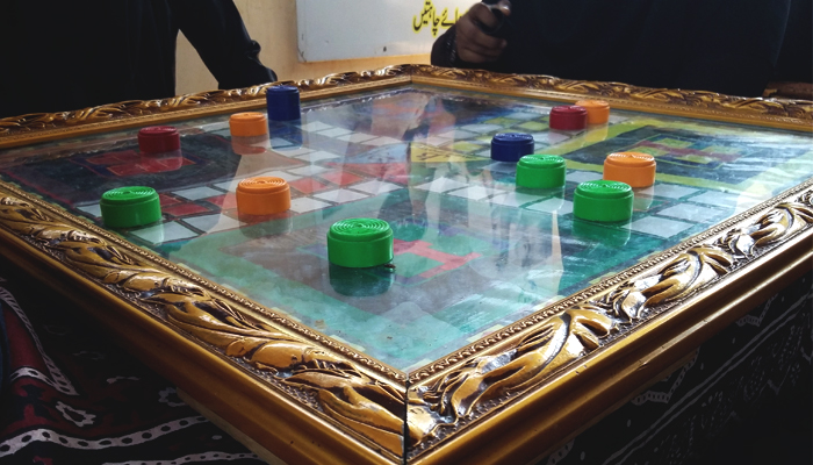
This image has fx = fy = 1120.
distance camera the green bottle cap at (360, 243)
527mm
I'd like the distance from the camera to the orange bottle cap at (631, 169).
657mm
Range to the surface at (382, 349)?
463mm
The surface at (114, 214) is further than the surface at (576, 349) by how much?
138mm
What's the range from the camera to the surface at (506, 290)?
511mm
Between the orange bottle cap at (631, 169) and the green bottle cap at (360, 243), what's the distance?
205mm
